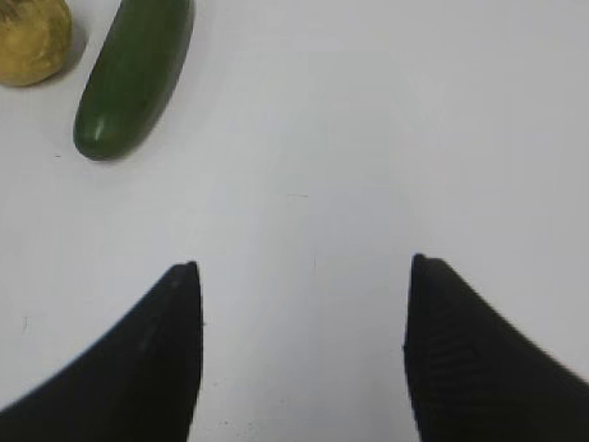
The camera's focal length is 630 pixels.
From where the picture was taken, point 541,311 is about 36.7cm away.
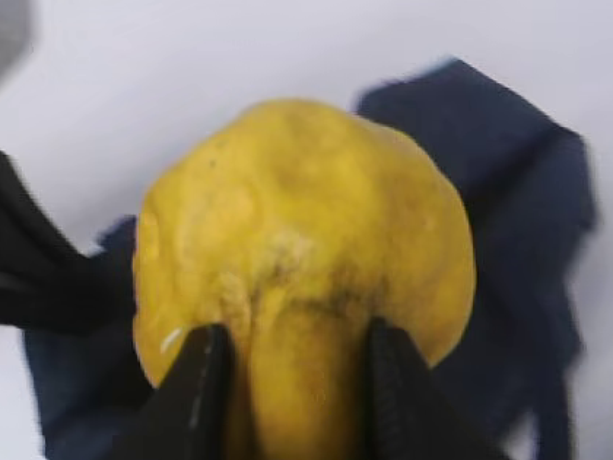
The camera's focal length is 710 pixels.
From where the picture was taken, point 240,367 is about 10.0cm away.
